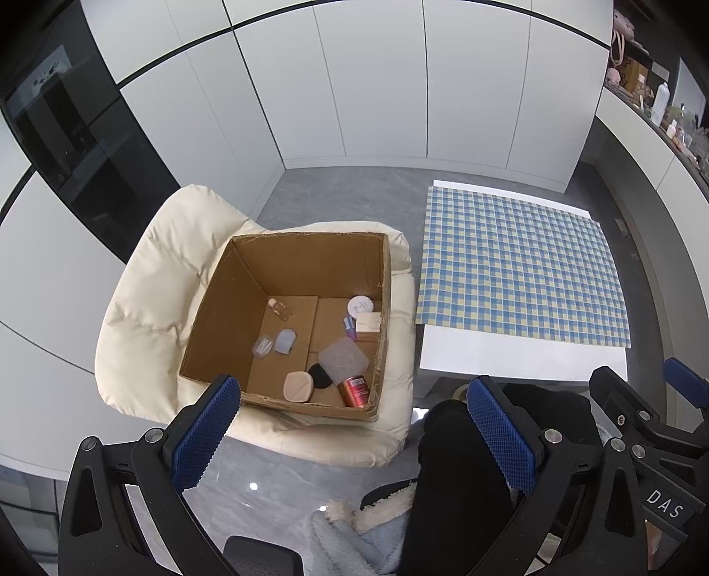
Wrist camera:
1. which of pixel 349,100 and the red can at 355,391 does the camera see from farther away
Pixel 349,100.
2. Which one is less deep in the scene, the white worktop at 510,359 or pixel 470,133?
The white worktop at 510,359.
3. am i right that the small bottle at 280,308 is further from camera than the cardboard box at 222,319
Yes.
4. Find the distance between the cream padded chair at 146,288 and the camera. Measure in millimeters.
424 mm.
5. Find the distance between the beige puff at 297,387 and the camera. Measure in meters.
0.522 m.
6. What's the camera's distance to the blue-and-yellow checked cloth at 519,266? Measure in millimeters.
564 mm.
